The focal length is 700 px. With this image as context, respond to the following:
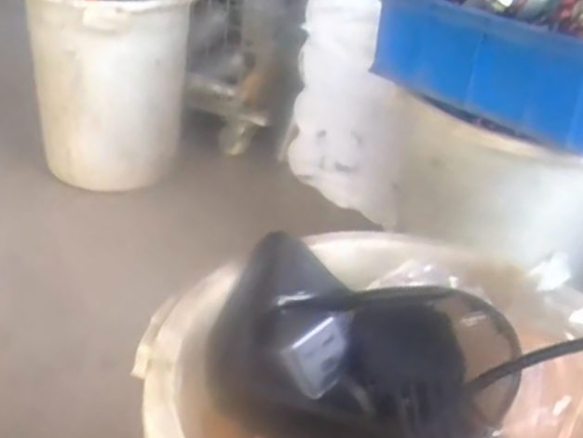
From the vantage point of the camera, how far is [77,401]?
1.089 metres

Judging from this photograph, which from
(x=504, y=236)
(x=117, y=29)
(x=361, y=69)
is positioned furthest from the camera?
(x=361, y=69)

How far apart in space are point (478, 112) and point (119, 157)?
937 mm

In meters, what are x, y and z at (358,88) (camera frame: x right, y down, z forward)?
(0.154, -0.302, 1.619)

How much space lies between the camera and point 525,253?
3.475ft

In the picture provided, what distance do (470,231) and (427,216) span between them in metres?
0.088

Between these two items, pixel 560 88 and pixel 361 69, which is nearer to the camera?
pixel 560 88

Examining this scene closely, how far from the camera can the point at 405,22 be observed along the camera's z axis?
3.426 ft

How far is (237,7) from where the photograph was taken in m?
1.714

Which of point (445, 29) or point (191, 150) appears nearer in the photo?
point (445, 29)

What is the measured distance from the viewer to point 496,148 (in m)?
0.977

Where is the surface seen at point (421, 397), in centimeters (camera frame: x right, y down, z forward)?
(9.3, 12.7, 50.5)

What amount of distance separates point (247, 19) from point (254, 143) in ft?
1.045

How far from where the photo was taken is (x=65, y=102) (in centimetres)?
152.7

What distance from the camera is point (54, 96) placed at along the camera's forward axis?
1.523 meters

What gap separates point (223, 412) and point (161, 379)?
0.071 meters

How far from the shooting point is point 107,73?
1514 millimetres

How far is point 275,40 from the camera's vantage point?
1.703m

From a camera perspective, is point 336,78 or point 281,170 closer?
point 336,78

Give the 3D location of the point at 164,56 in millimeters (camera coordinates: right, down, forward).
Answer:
(-292, -373, 1594)

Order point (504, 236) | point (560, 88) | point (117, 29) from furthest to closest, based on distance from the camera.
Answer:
point (117, 29) → point (504, 236) → point (560, 88)

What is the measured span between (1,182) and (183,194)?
0.451 metres

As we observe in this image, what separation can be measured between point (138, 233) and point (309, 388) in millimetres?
1290
